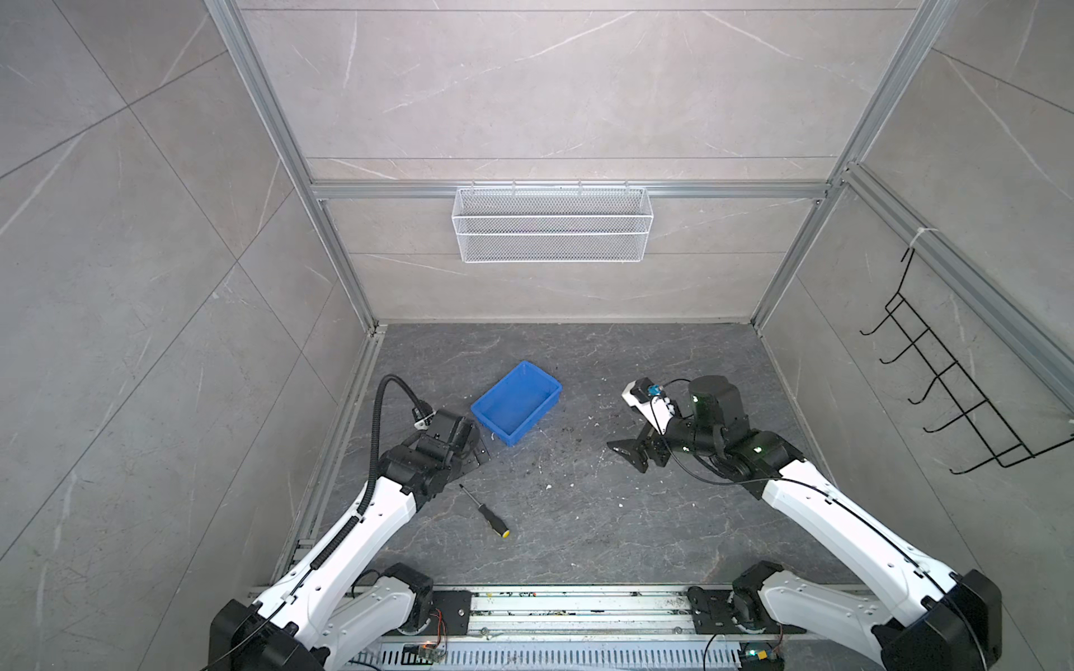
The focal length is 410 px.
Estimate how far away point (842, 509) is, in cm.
47.5
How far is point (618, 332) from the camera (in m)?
1.217
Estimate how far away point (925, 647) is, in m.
0.392
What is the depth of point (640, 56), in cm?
74.8
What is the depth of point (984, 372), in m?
0.644
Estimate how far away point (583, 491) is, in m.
0.903
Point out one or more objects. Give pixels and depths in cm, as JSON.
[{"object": "white wire mesh basket", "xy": [487, 231], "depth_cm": 95.9}, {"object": "aluminium frame profile", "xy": [227, 15], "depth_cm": 68.9}, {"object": "black wire hook rack", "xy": [994, 456], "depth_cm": 60.8}]
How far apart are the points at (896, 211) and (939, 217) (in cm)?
6.6
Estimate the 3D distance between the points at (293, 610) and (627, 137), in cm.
95.2
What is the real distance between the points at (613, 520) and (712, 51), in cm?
93.1
